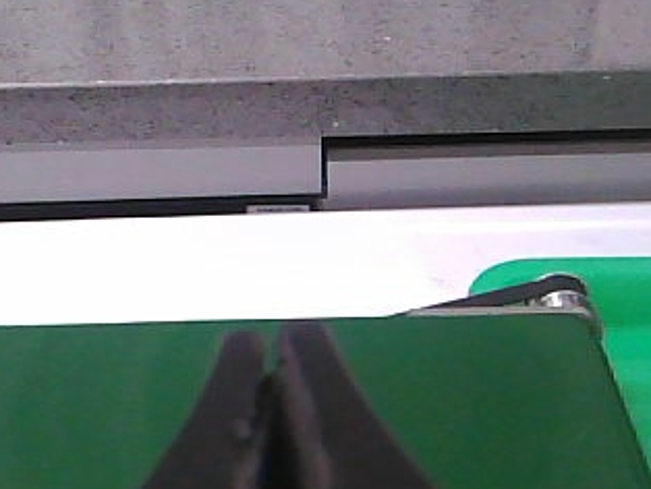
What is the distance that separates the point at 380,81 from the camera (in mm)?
573

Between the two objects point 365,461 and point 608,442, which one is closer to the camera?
point 365,461

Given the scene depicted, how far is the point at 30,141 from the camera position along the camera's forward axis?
583mm

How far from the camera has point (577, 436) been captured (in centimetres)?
38.9

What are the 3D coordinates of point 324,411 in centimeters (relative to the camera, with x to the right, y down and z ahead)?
(0.0, 1.5, 9.4)

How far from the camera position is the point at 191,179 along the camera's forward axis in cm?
62.3

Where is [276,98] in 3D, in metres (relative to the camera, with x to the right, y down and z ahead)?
(-0.028, -0.084, 0.576)

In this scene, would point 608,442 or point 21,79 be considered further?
point 21,79

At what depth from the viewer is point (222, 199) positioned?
63.5cm

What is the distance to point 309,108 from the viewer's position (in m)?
0.58

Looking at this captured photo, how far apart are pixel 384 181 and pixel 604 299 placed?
0.16 meters

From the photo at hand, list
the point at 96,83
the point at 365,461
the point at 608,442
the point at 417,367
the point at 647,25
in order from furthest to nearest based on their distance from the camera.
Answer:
the point at 647,25, the point at 96,83, the point at 417,367, the point at 608,442, the point at 365,461

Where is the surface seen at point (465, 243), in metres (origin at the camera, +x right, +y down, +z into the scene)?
(0.081, -0.001, 0.599)

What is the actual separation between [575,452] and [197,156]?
0.31m

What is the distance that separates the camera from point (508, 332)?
1.420 ft

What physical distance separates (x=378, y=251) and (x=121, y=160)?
16.5 centimetres

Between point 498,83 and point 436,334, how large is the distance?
7.90 inches

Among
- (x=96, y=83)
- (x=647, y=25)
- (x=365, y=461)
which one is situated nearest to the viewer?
(x=365, y=461)

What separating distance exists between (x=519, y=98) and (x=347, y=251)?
0.435 feet

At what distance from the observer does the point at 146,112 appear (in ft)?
1.89

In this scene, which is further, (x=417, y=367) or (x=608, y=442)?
(x=417, y=367)

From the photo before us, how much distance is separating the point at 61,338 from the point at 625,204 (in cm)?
36.3

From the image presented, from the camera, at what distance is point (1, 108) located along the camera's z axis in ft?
1.87
